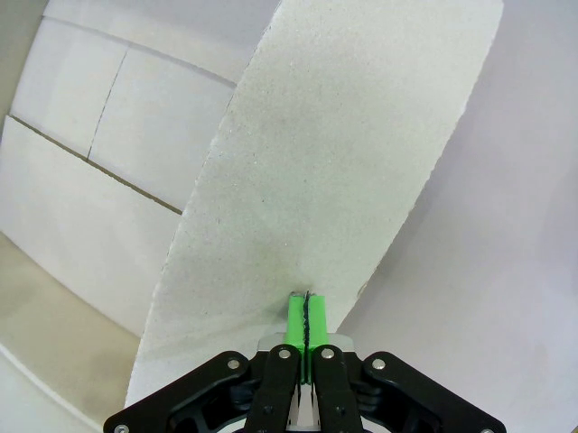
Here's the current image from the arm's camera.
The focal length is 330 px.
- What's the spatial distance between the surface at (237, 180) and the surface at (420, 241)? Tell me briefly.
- About 138 mm.
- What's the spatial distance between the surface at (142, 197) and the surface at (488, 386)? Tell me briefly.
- About 326 mm.
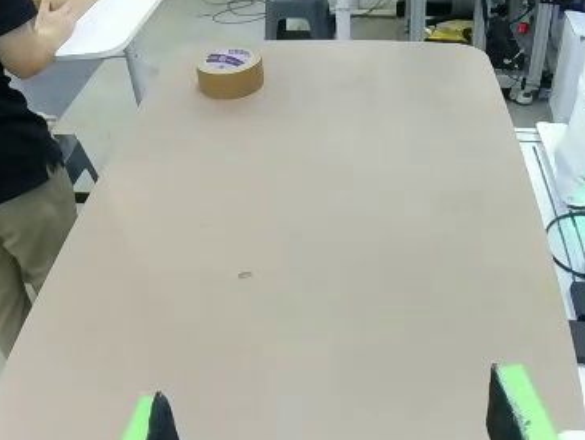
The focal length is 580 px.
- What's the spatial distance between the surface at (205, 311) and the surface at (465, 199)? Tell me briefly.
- About 355 mm.
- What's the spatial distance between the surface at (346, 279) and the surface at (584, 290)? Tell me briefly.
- About 392 mm.
